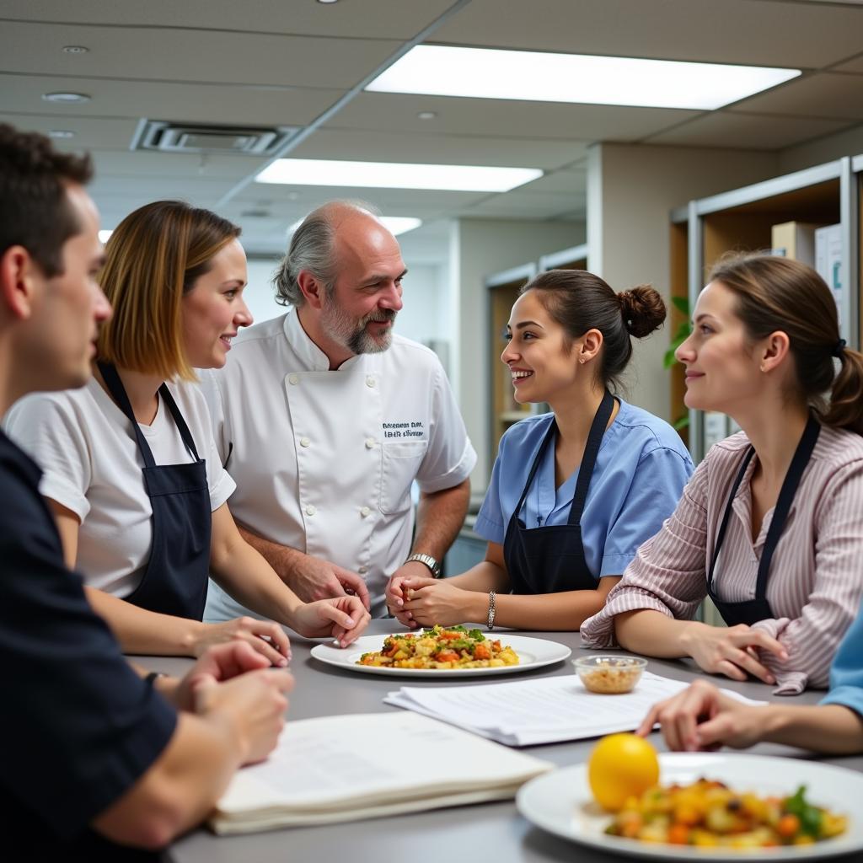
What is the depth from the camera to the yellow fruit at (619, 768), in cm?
105.7
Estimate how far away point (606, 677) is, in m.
1.561
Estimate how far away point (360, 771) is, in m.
1.153
